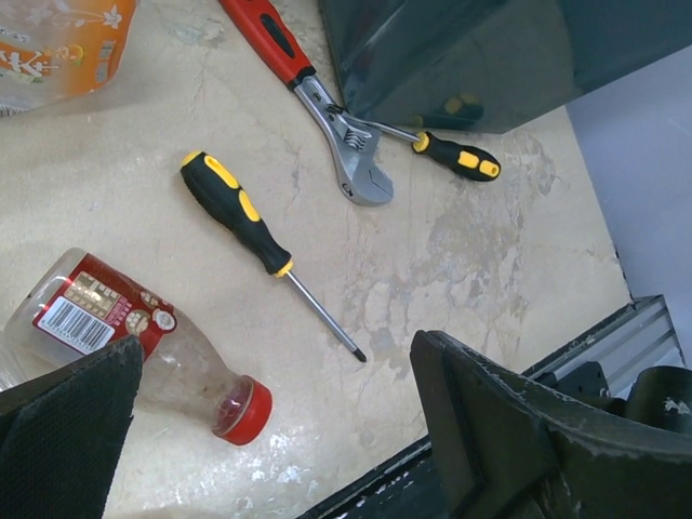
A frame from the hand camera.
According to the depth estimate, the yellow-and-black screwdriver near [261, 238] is 32 cm from the camera.
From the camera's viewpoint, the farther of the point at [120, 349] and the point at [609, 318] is the point at [609, 318].
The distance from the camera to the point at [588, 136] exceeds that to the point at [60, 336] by 45 cm.
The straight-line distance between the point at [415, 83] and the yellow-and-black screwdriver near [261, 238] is 17 cm.
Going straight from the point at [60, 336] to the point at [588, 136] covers 69 cm.
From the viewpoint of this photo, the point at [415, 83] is 36 cm away.
